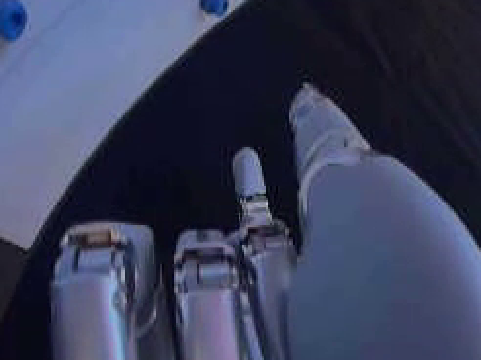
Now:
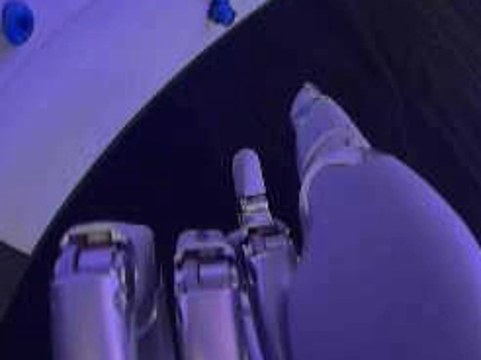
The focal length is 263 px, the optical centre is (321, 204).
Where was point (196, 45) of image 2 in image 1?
[190, 35]
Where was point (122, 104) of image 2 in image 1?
[115, 97]
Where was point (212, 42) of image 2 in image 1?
[206, 31]
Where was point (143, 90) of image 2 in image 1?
[137, 83]
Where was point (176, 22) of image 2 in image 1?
[169, 13]
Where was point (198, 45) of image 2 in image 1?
[192, 35]
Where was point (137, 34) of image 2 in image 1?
[129, 26]
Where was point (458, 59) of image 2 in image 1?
[456, 47]
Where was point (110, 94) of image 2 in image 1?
[103, 88]
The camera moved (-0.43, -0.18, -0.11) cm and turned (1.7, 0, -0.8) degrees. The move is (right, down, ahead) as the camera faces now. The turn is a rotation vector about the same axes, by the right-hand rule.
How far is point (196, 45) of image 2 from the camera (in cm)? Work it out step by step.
Same point in image 1: (190, 35)
Lens distortion: too large to triangulate
Depth by eye ≈ 22.1 cm
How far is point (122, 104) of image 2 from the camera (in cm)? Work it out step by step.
Same point in image 1: (115, 97)
Lens distortion: too large to triangulate
Depth by eye ≈ 17.0 cm
